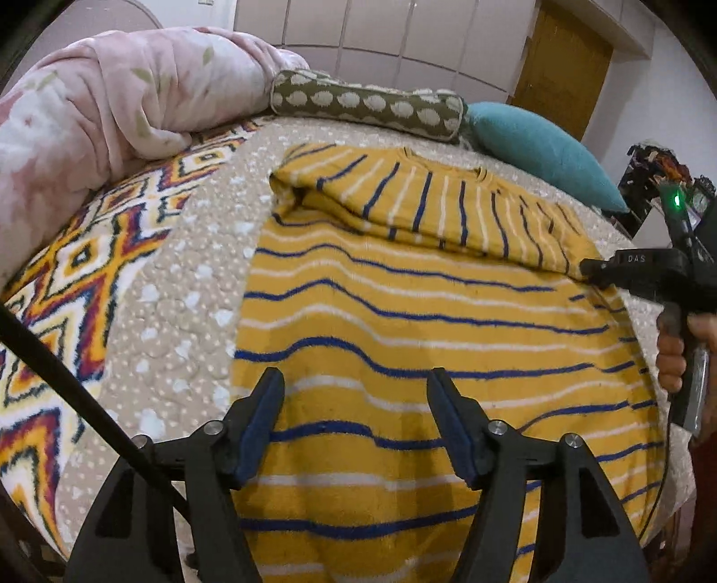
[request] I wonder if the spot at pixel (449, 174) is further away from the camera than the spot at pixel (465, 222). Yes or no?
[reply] Yes.
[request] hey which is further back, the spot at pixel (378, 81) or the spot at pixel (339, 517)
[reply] spot at pixel (378, 81)
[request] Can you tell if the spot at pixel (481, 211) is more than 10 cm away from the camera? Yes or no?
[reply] Yes.
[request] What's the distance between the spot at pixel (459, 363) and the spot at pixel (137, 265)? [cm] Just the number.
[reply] 25.8
